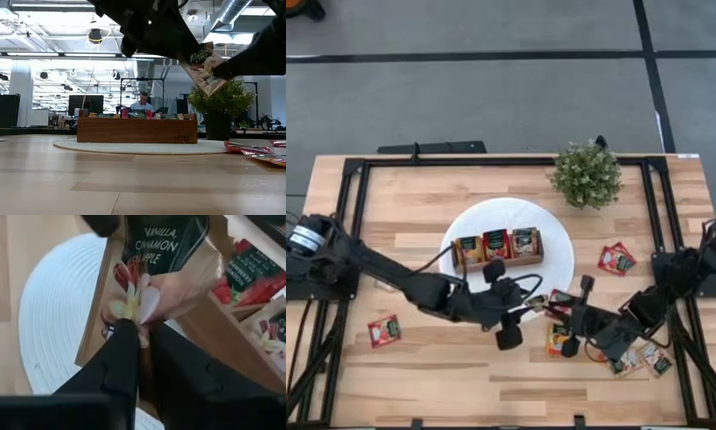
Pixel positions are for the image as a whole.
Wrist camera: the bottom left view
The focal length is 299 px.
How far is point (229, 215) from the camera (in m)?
0.606
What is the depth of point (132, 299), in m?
0.110
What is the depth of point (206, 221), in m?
0.111
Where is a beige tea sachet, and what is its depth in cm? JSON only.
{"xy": [158, 259], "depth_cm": 11.1}
